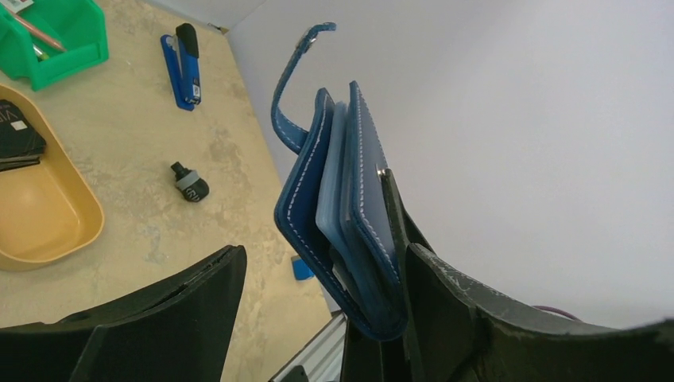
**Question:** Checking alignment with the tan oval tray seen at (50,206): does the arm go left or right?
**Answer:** left

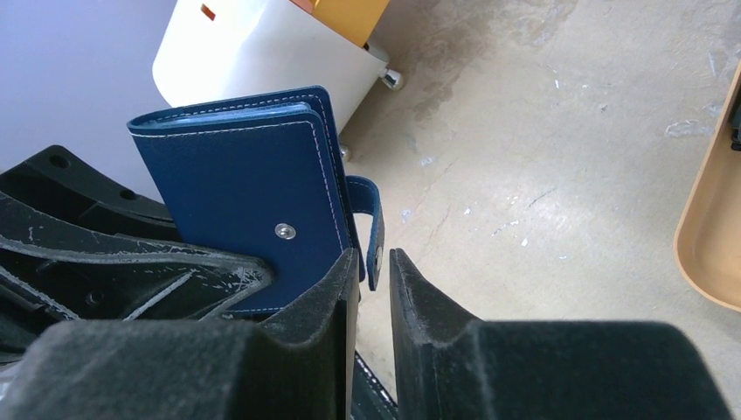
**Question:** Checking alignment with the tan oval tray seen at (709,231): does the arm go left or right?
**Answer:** right

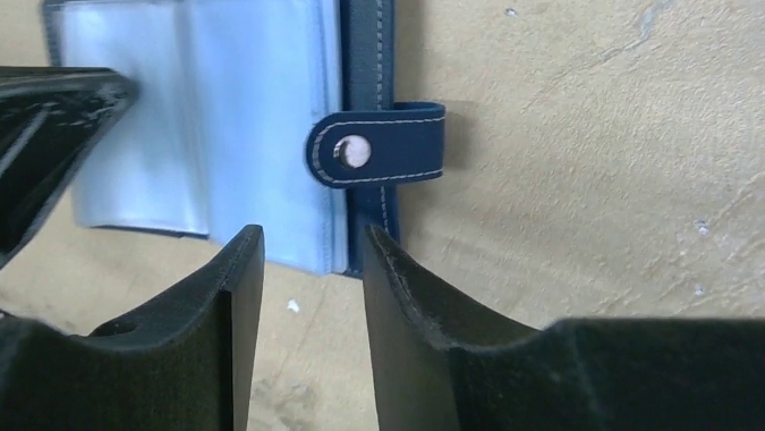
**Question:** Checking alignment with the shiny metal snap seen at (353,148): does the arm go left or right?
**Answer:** right

